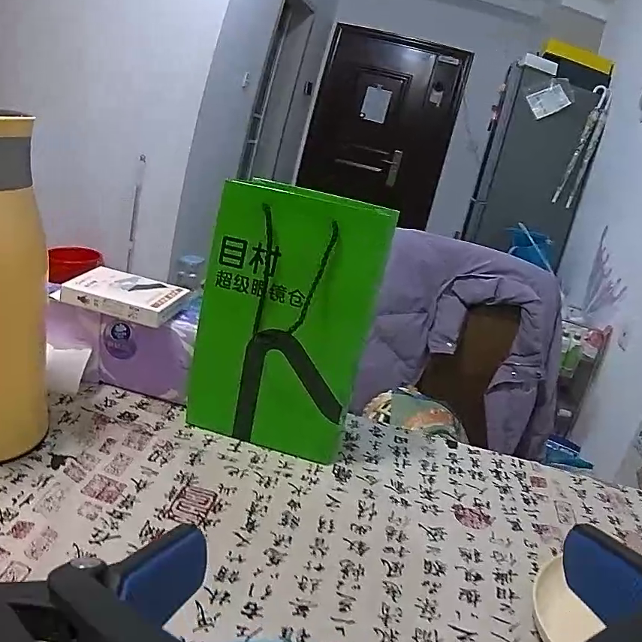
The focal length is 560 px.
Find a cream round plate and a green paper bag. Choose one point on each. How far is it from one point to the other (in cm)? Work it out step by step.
Cream round plate: pixel (566, 621), depth ≈ 46.6 cm
Green paper bag: pixel (295, 258), depth ≈ 53.9 cm
Gap across the image ≈ 42.6 cm
Depth gap = 53.9 − 46.6 = 7.3 cm
Total distance = √(gap across the image² + depth gap²) = √(42.6² + 7.3²) = 43.2 cm
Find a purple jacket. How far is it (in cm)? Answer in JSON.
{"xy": [436, 278], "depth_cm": 124.1}
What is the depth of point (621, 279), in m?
2.078
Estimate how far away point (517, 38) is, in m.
4.009
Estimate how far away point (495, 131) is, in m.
2.847
